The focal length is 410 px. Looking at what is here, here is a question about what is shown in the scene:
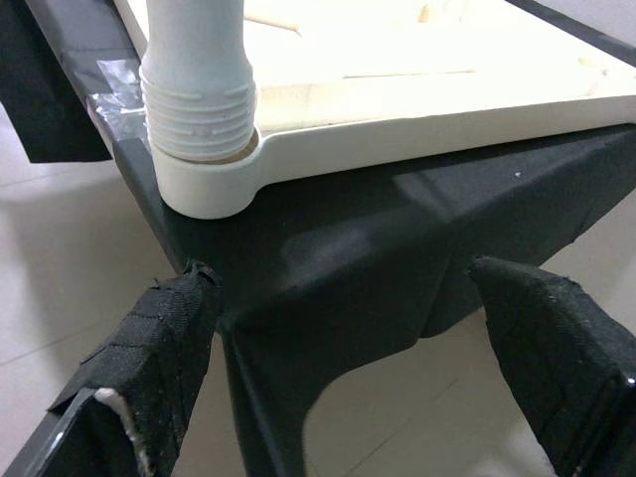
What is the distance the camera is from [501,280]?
0.093 meters

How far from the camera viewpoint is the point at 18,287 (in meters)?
0.872

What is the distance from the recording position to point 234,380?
19.6 centimetres

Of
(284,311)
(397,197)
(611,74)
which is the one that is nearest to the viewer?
(284,311)

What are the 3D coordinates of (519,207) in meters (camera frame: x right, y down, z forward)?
(0.147, -0.022, 0.306)

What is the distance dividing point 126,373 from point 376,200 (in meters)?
0.206

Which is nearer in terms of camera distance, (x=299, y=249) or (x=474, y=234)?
(x=299, y=249)

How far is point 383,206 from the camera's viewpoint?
250 mm

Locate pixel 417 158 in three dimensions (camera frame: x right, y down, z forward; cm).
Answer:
(6.8, -5.6, 29.6)

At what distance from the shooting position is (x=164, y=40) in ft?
0.509

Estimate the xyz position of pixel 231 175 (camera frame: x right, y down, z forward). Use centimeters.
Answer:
(-4.5, -3.0, 20.0)

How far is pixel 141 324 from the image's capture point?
0.071m

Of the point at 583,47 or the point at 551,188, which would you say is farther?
the point at 583,47

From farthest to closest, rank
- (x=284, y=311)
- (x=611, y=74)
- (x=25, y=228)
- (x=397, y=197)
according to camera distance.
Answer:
(x=25, y=228) → (x=611, y=74) → (x=397, y=197) → (x=284, y=311)

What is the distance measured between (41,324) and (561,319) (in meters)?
1.011

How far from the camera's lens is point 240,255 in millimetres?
201

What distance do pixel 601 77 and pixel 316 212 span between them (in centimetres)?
39.1

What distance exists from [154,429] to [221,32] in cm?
14.3

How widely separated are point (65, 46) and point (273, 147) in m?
0.225

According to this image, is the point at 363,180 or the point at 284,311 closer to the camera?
the point at 284,311

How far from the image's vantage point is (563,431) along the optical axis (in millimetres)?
69

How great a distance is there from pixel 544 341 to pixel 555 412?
1.2 centimetres

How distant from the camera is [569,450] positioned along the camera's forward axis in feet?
0.220
